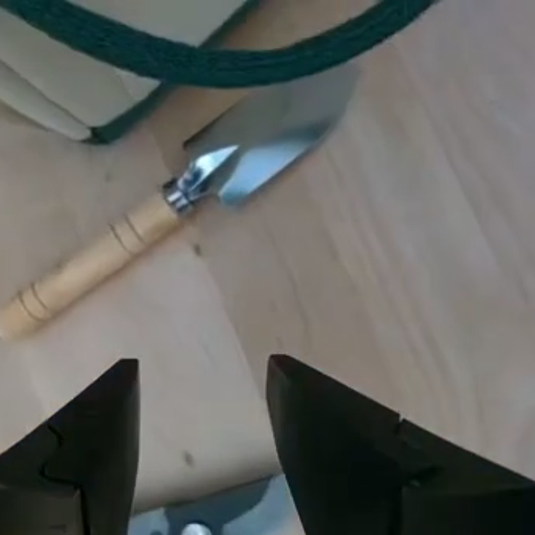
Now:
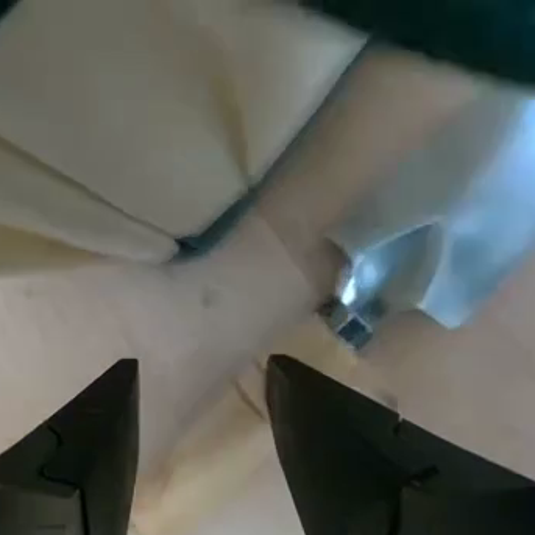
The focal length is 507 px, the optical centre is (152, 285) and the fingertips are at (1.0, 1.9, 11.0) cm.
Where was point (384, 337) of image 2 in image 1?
[197, 209]
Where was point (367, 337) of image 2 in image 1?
[185, 206]
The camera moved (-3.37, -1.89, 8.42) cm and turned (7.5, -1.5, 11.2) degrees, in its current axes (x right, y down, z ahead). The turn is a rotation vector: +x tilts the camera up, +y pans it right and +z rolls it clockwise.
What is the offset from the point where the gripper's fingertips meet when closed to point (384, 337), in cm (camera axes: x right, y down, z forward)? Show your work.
Same point in image 1: (197, 209)
Lens distortion: small
With the camera's turn undone = (197, 209) rotated by (-7.5, 1.5, -11.2) degrees = (201, 267)
Parallax in x = 201 - 384 = -183 px
Pixels from centre = 201 - 152 = 49 px
Depth = (focal length * move right - pixels from centre * move ahead) / parallax = (507 * (-3.37) - 49 * 8.42) / (-183) = (-1708.59 - 412.58) / (-183) = -2121.17 / (-183) = 11.6 cm
Right of the camera = (x - centre x) * depth / focal length = (384 - 152) * 11.6 / 507 = 5.3 cm
Down from the camera = (y - centre y) * depth / focal length = (337 - 285) * 11.6 / 507 = 1.2 cm
Offset = (right, down, depth) - fingertips = (5.3, 1.2, 11.6) - (1.0, 1.9, 11.0) = (4.3, -0.7, 0.6) cm
Is that point where the fingertips would close? maybe
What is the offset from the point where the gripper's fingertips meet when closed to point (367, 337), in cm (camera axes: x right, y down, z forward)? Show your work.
Same point in image 1: (185, 206)
Lens distortion: small
With the camera's turn undone = (185, 206) rotated by (-7.5, 1.5, -11.2) degrees = (188, 266)
Parallax in x = 188 - 367 = -179 px
Pixels from centre = 188 - 152 = 36 px
Depth = (focal length * move right - pixels from centre * move ahead) / parallax = (507 * (-3.37) - 36 * 8.42) / (-179) = (-1708.59 - 303.12) / (-179) = -2011.71 / (-179) = 11.2 cm
Right of the camera = (x - centre x) * depth / focal length = (367 - 152) * 11.2 / 507 = 4.7 cm
Down from the camera = (y - centre y) * depth / focal length = (337 - 285) * 11.2 / 507 = 1.1 cm
Offset = (right, down, depth) - fingertips = (4.7, 1.1, 11.2) - (1.0, 1.9, 11.0) = (3.7, -0.8, 0.2) cm
Is that point where the fingertips would close? maybe
